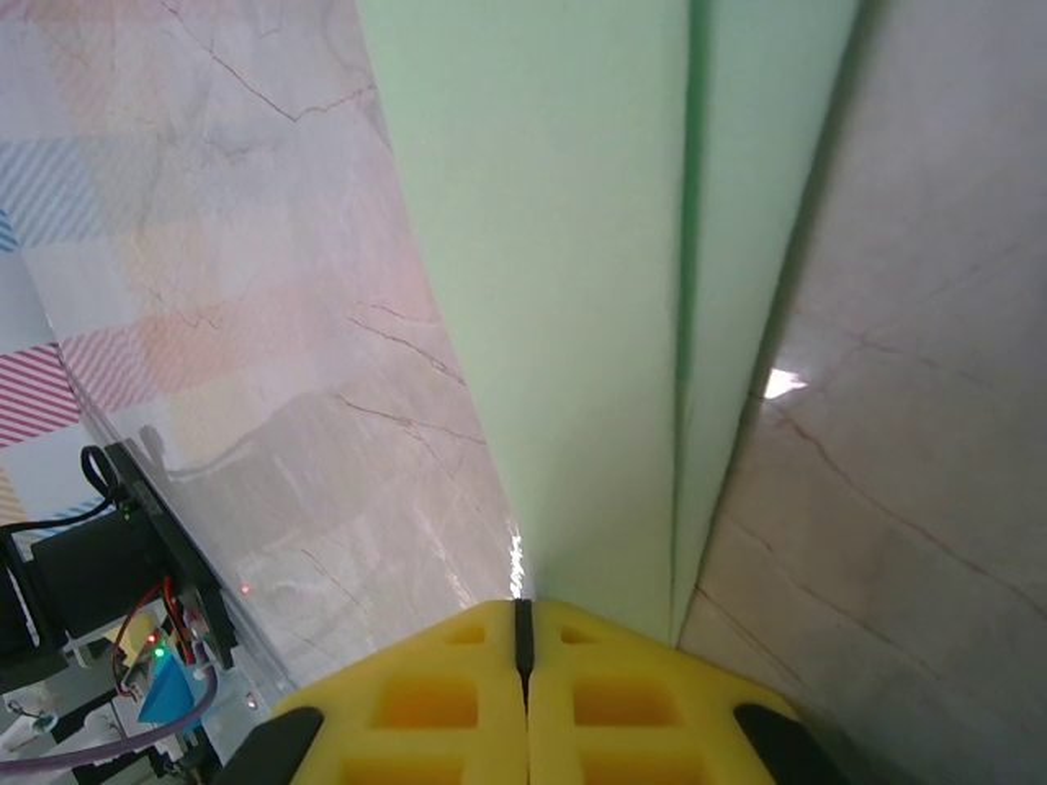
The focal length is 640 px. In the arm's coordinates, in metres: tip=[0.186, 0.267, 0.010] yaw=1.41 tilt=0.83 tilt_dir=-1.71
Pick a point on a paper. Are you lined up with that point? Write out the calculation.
Paper: pixel (573, 296)
Spot straight below the gripper: (544, 624)
Gap right in the image ≈ 0.006 m
Gap up in the image ≈ 0.053 m
Image right, in the arm's axes = (cos(yaw), sin(yaw)) = (cos(1.41), sin(1.41)) = (0.160, 0.987)
Image up, in the arm's axes = (-sin(yaw), cos(yaw)) = (-0.987, 0.160)
Move = gap right × image right + gap up × image up = 0.006 × (0.160, 0.987) + 0.053 × (-0.987, 0.160) = (-0.051, 0.014) m
Target = tip + move = (0.186, 0.267) + (-0.051, 0.014) = (0.135, 0.281) m
Length of the move = √((-0.051)² + 0.014²) = 0.053 m
Lined up (within 0.02 m)? 0.053 ≥ 0.02, so no
